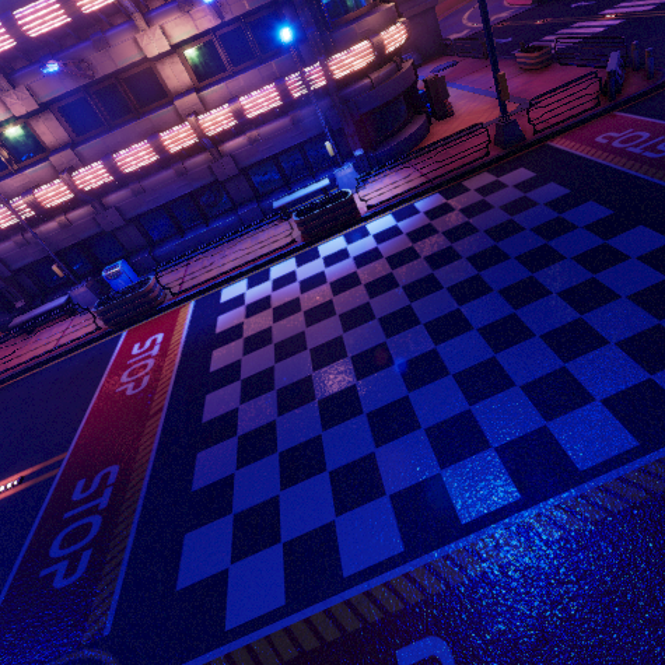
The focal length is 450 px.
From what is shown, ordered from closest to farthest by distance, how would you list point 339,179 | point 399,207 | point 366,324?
point 366,324
point 399,207
point 339,179

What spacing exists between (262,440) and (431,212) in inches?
351

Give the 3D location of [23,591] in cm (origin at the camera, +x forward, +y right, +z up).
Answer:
(919, -554, -463)

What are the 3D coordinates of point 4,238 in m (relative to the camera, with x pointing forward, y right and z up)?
(18.62, -12.72, 3.78)

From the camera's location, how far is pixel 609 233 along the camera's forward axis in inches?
379

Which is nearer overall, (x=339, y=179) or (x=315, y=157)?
(x=339, y=179)

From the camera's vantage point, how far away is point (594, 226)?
1005 cm

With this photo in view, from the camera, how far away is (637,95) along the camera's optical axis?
14.2m

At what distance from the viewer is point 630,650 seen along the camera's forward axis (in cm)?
471

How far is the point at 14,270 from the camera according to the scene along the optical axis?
765 inches

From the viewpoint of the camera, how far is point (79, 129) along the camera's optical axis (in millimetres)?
17235

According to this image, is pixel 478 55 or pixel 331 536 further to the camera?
pixel 478 55

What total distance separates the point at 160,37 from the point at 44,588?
15.9 meters

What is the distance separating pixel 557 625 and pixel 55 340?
1846 centimetres

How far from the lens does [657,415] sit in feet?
20.5

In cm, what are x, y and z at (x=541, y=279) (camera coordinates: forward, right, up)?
(947, 464, 119)

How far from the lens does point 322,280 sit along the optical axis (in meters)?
13.5

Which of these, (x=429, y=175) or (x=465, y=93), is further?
(x=465, y=93)

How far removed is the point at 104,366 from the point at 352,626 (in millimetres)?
11947

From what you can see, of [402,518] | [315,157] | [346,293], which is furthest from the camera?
[315,157]

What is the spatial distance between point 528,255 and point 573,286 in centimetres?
168

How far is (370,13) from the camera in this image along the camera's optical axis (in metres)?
16.2

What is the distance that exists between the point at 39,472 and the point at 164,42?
544 inches
